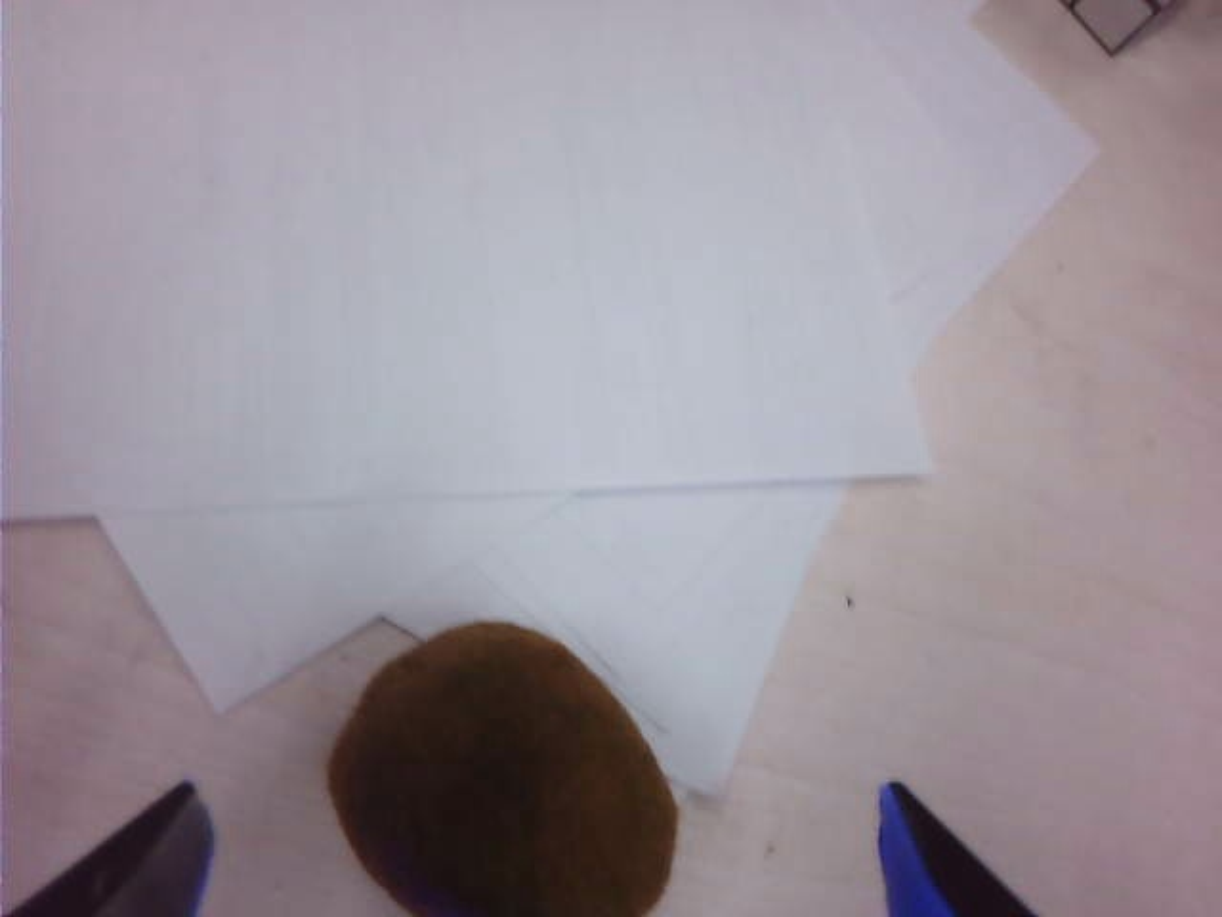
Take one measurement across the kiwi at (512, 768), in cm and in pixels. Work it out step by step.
Real span ≈ 6.3 cm
Endpoints: (329, 768), (659, 768)
Span in pixels = 659 − 329 = 330 px
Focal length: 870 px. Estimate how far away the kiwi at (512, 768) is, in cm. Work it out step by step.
Distance = focal length × real span ÷ span in pixels = 870 × 6.3 ÷ 330 = 16.6 cm
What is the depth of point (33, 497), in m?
0.19
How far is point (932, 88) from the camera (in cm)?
33.7
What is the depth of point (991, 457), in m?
0.28
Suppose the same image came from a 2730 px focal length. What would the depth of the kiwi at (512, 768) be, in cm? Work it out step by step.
Distance = focal length × real span ÷ span in pixels = 2730 × 6.3 ÷ 330 = 52.1 cm
